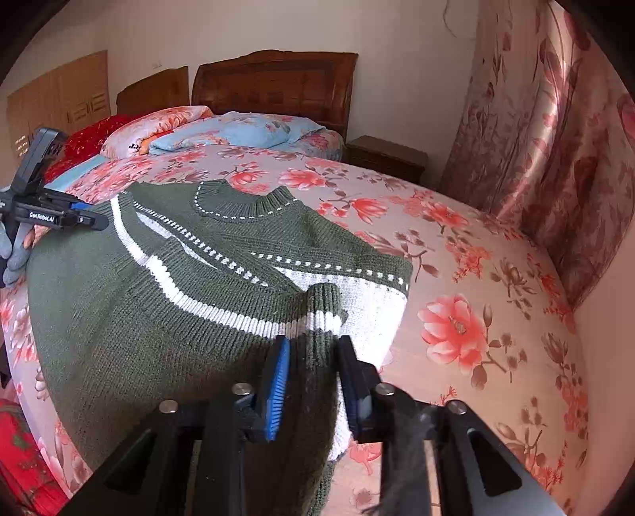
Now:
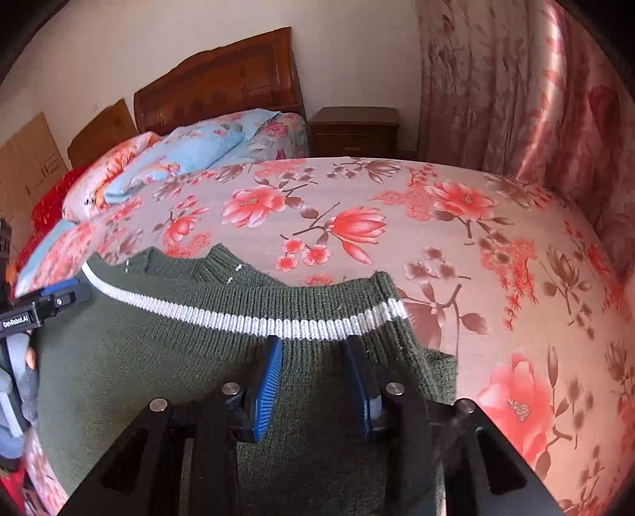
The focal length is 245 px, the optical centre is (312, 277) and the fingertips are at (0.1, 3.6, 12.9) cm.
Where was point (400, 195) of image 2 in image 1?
[402, 200]
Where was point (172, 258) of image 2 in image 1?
[239, 189]
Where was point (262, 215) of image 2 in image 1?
[308, 185]
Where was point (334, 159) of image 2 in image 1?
[364, 169]
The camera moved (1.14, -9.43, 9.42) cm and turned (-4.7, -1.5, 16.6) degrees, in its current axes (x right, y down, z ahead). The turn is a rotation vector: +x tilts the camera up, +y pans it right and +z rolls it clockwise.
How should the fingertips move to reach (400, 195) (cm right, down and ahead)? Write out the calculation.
In image 1: (402, 200)
Lens distortion: too large to triangulate
Depth by eye ~ 23.2 cm
Right of the camera ~ 9.1 cm
Down from the camera ~ -8.5 cm
Offset = (right, down, depth) - fingertips = (9.1, -8.5, 23.2) - (0.1, 3.6, 12.9) = (9.0, -12.1, 10.3) cm
Between the fingers? no
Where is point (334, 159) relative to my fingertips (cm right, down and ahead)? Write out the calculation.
In image 1: (364, 169)
Lens distortion: too large to triangulate
Depth by eye ~ 30.1 cm
Right of the camera ~ 2.9 cm
Down from the camera ~ -15.8 cm
Offset = (right, down, depth) - fingertips = (2.9, -15.8, 30.1) - (0.1, 3.6, 12.9) = (2.8, -19.4, 17.2) cm
Between the fingers? no
